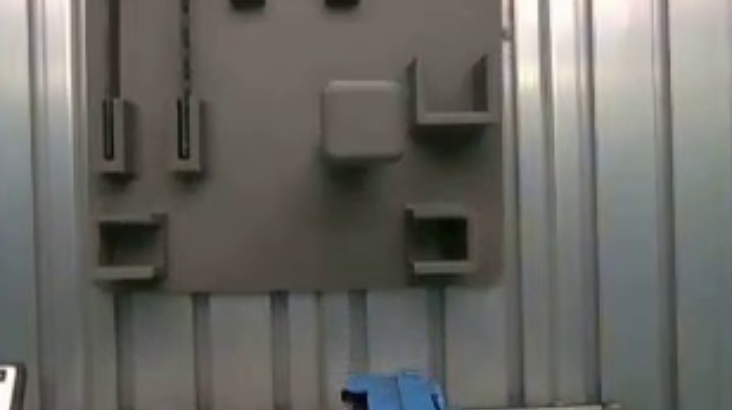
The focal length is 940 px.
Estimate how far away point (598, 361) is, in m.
0.48
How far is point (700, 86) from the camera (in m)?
0.48
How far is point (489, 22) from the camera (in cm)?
46.9
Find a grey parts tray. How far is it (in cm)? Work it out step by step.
Position in the image: (292, 13)
Opposite edges: (89, 78), (501, 69)
Size in the image = √((501 − 89)² + (78 − 69)²) = 412 px
Physical size ≈ 20.1 cm
Depth = focal length × physical size / size in the image = 940 × 20.1 / 412 = 45.9 cm
